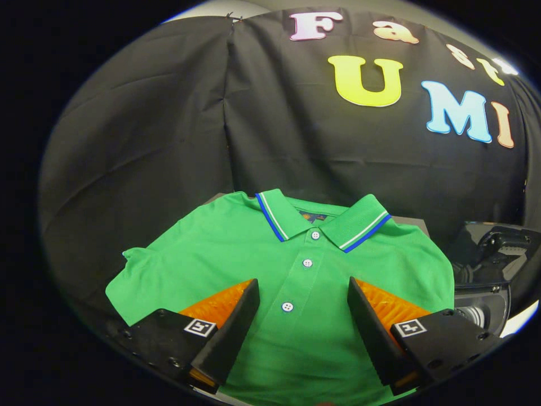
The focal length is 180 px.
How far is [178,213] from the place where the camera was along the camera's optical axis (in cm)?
66.7

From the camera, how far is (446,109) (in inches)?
15.84

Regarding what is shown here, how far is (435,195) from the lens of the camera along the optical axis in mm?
588

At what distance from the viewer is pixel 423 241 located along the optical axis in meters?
0.152

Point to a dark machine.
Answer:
(492, 265)

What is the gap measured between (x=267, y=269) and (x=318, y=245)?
0.063m

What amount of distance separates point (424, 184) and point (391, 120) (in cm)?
35.7

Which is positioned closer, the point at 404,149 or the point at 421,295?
the point at 421,295

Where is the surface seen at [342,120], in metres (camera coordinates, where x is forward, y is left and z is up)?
(0.643, -0.275, 0.391)

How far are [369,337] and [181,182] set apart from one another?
0.724 metres

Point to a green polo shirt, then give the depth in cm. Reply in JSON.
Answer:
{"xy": [304, 265], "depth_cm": 16.8}

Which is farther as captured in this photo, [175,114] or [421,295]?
[175,114]

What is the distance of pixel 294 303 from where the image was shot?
12.9 centimetres

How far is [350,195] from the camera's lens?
78.0cm

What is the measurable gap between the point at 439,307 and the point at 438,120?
2.751 feet

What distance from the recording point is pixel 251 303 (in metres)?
0.116

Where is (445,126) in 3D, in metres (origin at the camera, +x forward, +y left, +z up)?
(0.442, -0.704, 0.400)

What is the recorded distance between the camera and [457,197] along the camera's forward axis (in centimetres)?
52.9

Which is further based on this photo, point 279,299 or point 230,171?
point 230,171
